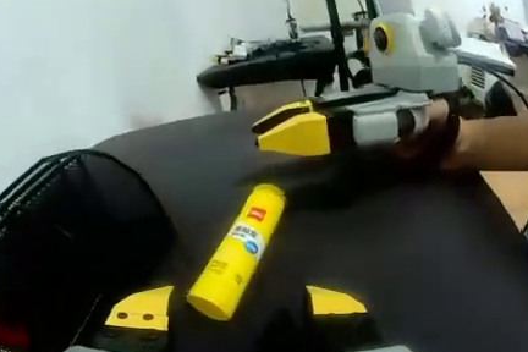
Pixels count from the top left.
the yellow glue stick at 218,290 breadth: 2.8 cm.
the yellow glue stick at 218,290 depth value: 13.9 cm.
